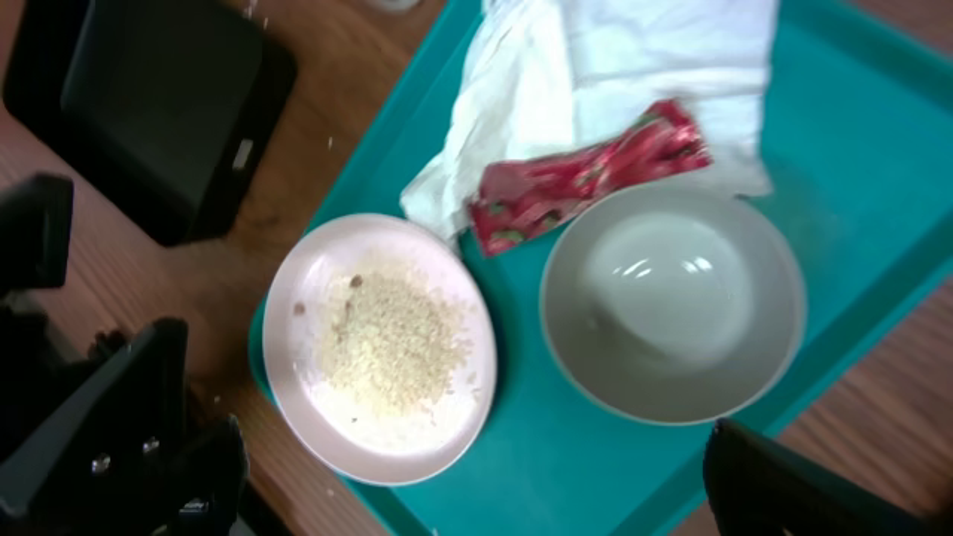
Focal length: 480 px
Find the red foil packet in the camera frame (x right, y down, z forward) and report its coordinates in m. (0.035, -0.039, 0.258)
